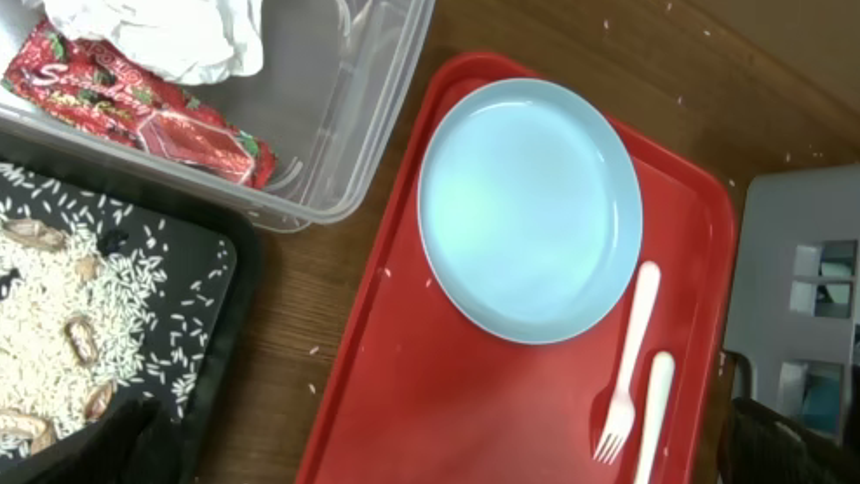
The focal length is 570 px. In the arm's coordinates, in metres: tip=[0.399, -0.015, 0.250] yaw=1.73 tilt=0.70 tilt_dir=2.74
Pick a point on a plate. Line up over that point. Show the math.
Plate: pixel (528, 183)
Going straight down, the gripper lands at: (267, 333)
Offset right in the picture ≈ 0.176 m
Offset up in the picture ≈ 0.104 m
Picture right, in the arm's axes = (cos(yaw), sin(yaw)) = (cos(1.73), sin(1.73)) = (-0.159, 0.987)
Picture up, in the arm's axes = (-sin(yaw), cos(yaw)) = (-0.987, -0.159)
Move = offset right × picture right + offset up × picture up = 0.176 × (-0.159, 0.987) + 0.104 × (-0.987, -0.159) = (-0.131, 0.157) m
Target = tip + move = (0.399, -0.015) + (-0.131, 0.157) = (0.268, 0.142) m
Length of the move = √((-0.131)² + 0.157²) = 0.204 m
Lined up before moving (within 0.02 m)? 0.204 ≥ 0.02, so no
